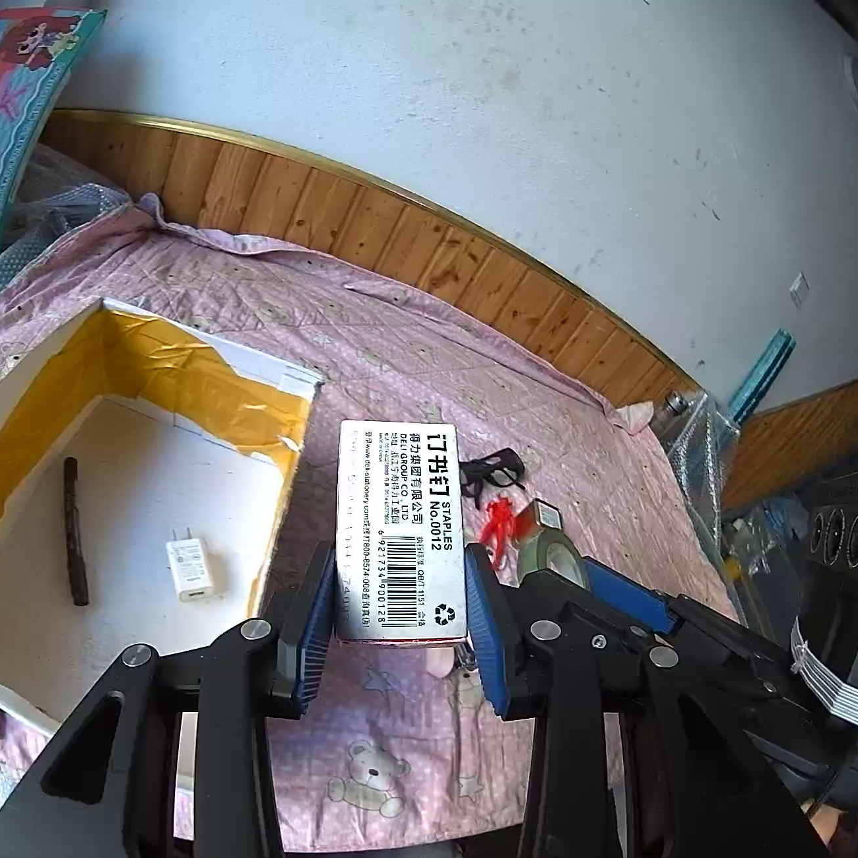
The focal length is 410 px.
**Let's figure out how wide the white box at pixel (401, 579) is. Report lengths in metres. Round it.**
0.04 meters

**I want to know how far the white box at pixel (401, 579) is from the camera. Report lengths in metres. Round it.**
0.11 meters

